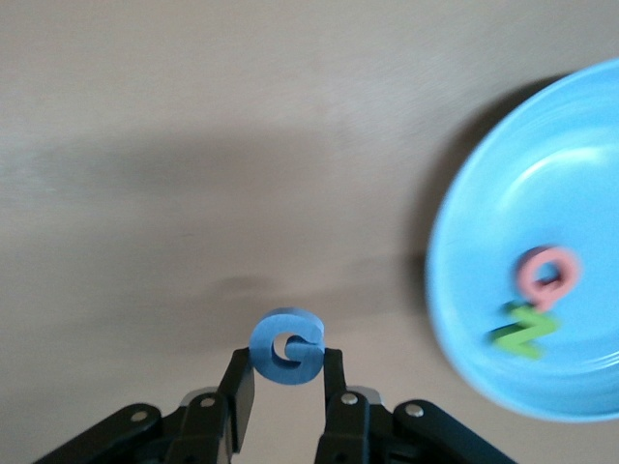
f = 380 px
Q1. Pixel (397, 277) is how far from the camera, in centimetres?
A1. 21.8 cm

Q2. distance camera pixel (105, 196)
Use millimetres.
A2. 201 mm

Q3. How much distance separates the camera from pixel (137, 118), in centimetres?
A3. 19.2 cm

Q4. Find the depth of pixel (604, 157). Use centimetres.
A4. 20.0 cm

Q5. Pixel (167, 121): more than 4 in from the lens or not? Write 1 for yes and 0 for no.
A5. 1

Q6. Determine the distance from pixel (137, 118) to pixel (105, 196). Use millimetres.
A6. 46 mm

